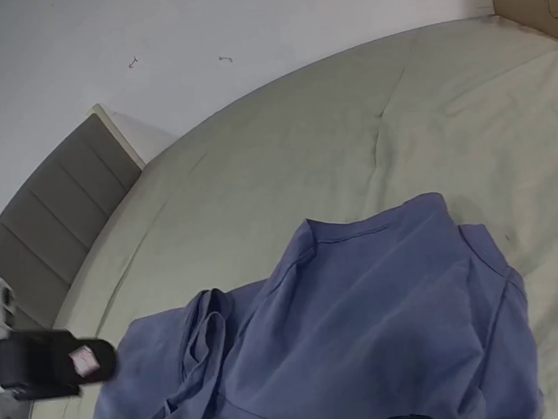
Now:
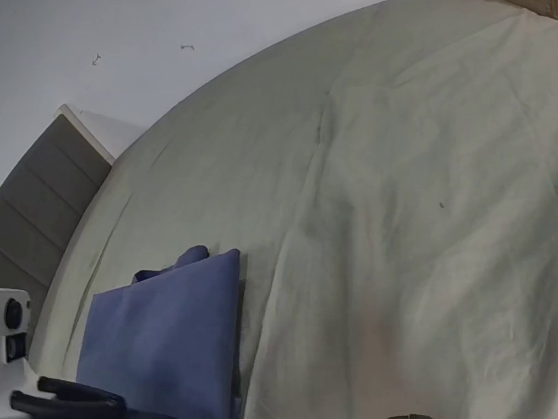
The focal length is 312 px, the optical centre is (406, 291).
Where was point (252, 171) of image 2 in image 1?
[303, 188]
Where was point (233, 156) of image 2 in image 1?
[281, 171]
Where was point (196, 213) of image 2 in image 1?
[241, 225]
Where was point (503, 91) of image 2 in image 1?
[554, 127]
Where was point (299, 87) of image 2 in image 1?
[346, 108]
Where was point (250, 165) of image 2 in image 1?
[301, 181]
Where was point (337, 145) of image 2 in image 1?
[396, 169]
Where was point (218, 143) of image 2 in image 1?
[262, 157]
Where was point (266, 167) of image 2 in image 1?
[319, 186]
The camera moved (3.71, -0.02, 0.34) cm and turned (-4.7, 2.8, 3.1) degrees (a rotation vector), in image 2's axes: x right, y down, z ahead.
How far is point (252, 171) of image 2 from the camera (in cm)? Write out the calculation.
Same point in image 1: (303, 188)
Lens distortion: too large to triangulate
Estimated depth: about 32.4 cm
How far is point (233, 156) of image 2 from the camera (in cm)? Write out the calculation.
Same point in image 1: (281, 171)
Lens distortion: too large to triangulate
Estimated depth: about 36.2 cm
